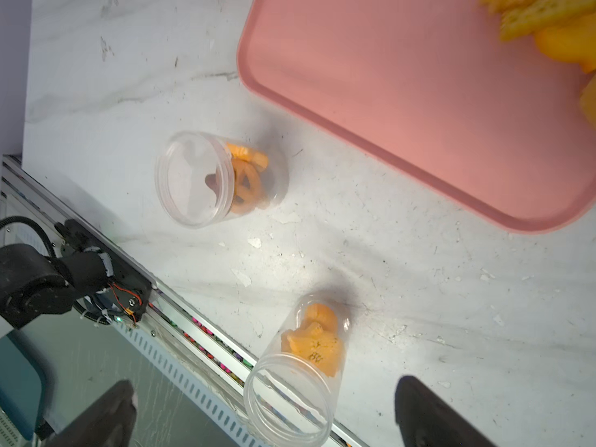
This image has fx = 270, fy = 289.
Along the approach direction, how far is the pink tray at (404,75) past the fingertips? No need to be exact.
Answer: 20 cm.
I want to touch the translucent lid at (193,175). How should I move, in my own frame? No need to be exact.
Answer: Left by 5 cm; up by 4 cm; forward by 13 cm.
Is the gripper currently to the right of the pink tray, so that it must move left?
Answer: No.
